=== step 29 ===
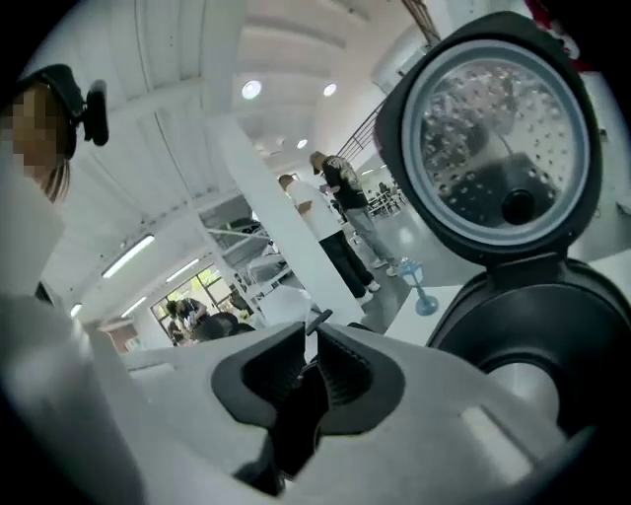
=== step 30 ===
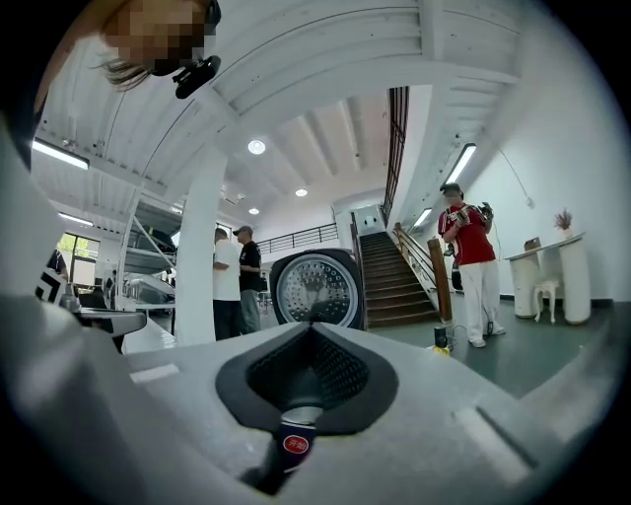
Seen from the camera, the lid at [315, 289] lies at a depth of 0.40 m.
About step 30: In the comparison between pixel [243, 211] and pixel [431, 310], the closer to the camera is pixel [431, 310].
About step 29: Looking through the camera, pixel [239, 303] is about 2.81 m away.
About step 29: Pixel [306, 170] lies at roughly 6.67 m from the camera.
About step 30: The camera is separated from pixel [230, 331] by 1.24 m.
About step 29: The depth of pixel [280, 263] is 1.34 m.
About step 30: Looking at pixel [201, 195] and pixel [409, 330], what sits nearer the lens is pixel [201, 195].
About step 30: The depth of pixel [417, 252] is 2.73 m.
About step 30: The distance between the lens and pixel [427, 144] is 1.41 m.
